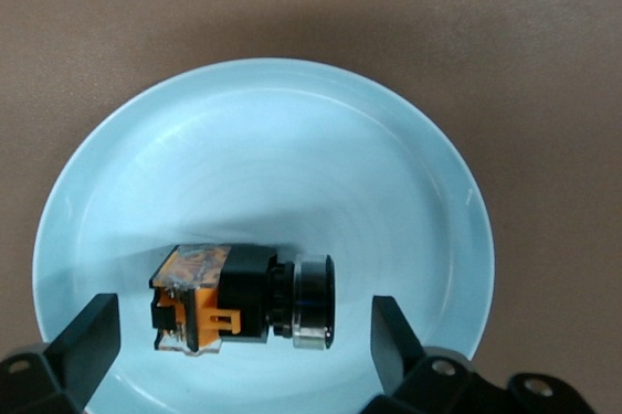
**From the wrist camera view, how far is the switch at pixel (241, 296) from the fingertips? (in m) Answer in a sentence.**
Right now, the switch at pixel (241, 296) is 0.018 meters from the gripper tips.

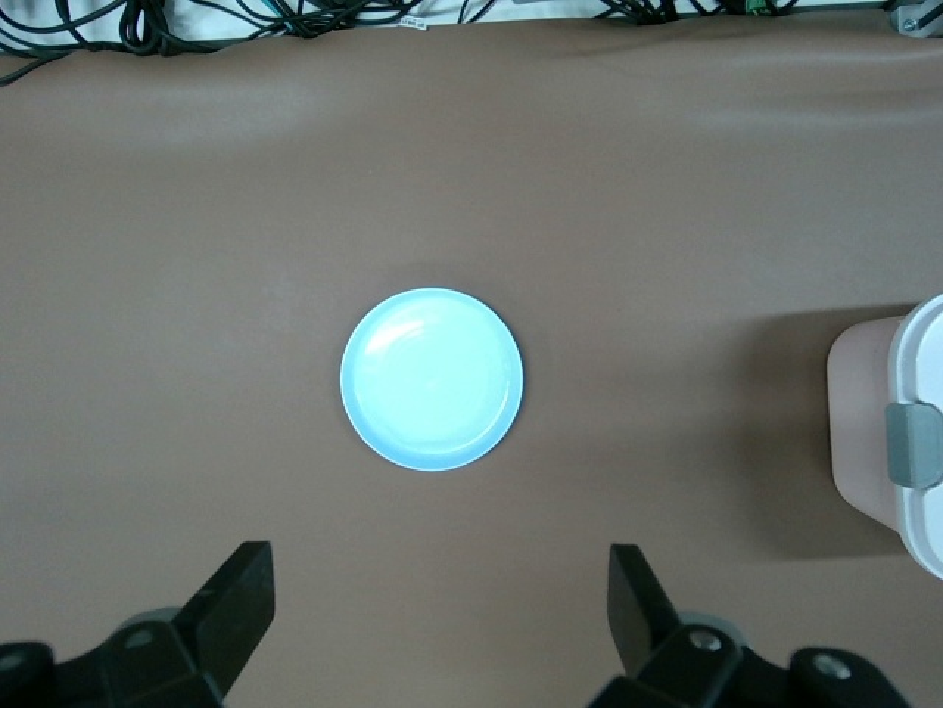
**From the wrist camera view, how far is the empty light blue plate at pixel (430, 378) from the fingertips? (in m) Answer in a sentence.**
Right now, the empty light blue plate at pixel (430, 378) is 0.431 meters from the gripper tips.

